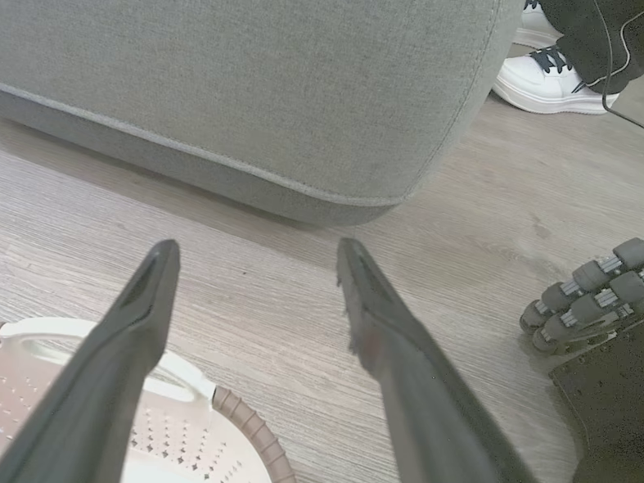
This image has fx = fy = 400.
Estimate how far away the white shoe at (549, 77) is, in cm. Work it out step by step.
Actual span ≈ 12.1 cm
Endpoints: (549, 113), (550, 47)
Span in pixels = √((550 - 549)² + (113 - 47)²) = 66 px
Distance from the camera = focal length · actual span / span in pixels = 400 · 12.1 / 66 = 73.3 cm
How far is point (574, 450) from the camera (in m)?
0.346
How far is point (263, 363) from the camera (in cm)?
36.2
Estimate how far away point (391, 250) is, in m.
0.466
